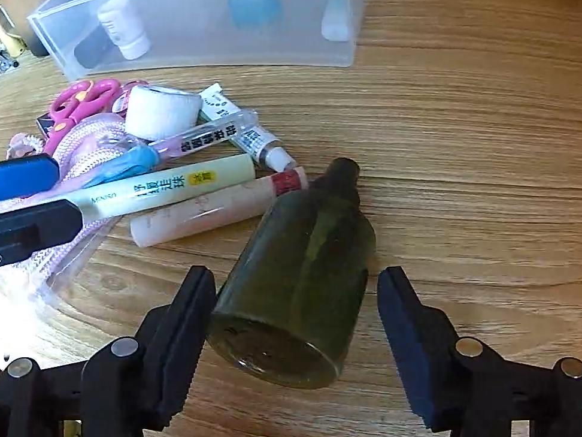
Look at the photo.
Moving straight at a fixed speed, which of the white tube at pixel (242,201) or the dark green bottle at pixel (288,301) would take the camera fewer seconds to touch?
the dark green bottle
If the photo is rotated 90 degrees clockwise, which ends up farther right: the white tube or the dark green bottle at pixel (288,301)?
the white tube
